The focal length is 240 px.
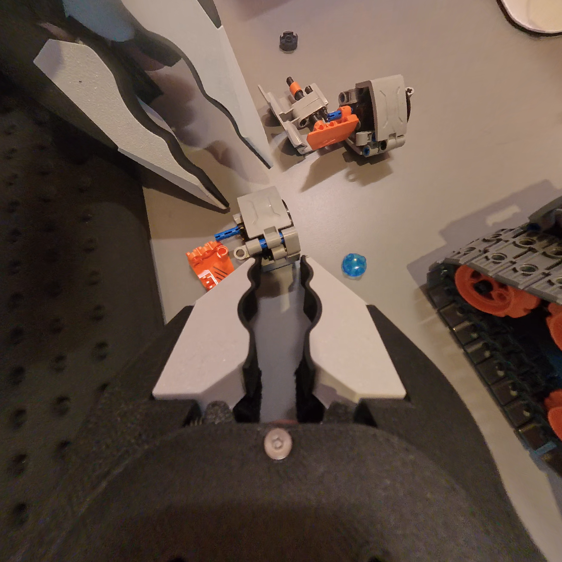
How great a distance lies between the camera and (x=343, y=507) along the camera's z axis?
4.1 cm

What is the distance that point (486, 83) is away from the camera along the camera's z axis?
0.19 meters

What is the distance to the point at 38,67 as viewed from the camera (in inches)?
4.16

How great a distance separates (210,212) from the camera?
0.560ft

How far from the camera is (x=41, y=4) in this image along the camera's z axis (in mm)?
96

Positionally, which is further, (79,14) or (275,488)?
(79,14)

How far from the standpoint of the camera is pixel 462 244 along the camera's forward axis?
6.28 inches

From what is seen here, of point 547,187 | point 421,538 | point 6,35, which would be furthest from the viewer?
point 547,187

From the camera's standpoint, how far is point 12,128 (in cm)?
16.8

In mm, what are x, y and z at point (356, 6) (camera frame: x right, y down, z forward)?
(69, -252, 216)

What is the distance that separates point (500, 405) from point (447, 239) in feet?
0.34

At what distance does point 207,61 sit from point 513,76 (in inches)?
9.67

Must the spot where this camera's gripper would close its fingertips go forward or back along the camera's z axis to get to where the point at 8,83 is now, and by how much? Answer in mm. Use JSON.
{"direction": "forward", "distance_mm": 25}

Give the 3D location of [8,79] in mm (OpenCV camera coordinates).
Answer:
(-207, -153, 179)

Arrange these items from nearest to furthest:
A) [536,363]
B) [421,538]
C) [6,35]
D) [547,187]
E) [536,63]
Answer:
[421,538] < [6,35] < [536,363] < [547,187] < [536,63]

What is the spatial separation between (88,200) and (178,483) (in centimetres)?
17.5

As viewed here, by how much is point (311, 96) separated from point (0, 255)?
0.23 metres

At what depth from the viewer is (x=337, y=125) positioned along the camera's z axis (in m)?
0.15

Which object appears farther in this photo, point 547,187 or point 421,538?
point 547,187

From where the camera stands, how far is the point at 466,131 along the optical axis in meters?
0.18

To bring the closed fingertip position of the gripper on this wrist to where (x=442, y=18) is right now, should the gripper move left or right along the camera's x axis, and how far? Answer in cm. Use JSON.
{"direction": "right", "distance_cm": 14.3}

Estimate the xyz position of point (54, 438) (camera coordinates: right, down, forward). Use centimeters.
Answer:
(-11.5, 8.0, 11.9)

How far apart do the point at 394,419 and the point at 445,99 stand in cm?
24.5

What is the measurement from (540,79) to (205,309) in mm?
311

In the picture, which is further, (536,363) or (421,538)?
(536,363)

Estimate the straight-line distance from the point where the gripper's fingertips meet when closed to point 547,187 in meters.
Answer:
0.20

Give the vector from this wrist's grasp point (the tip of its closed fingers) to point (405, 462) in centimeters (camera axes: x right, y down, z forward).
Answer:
(2.4, 5.1, -10.6)
